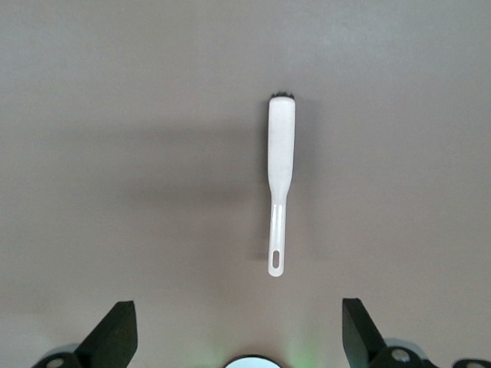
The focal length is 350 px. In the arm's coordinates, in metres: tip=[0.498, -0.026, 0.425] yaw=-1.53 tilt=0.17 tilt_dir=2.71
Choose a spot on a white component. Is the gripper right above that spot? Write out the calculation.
White component: at (281, 106)
Going straight down, the gripper lands at: (273, 148)
Error right in the picture ≈ 0.013 m
Error up in the picture ≈ 0.064 m
Picture right, in the arm's axes = (cos(yaw), sin(yaw)) = (cos(-1.53), sin(-1.53)) = (0.041, -0.999)
Picture up, in the arm's axes = (-sin(yaw), cos(yaw)) = (0.999, 0.041)
Move = error right × picture right + error up × picture up = 0.013 × (0.041, -0.999) + 0.064 × (0.999, 0.041) = (0.064, -0.010) m
Goal = tip + move = (0.498, -0.026) + (0.064, -0.010) = (0.562, -0.036) m
Length of the move = √(0.064² + (-0.010)²) = 0.065 m
Lined up (within 0.02 m)? 0.065 ≥ 0.02, so no
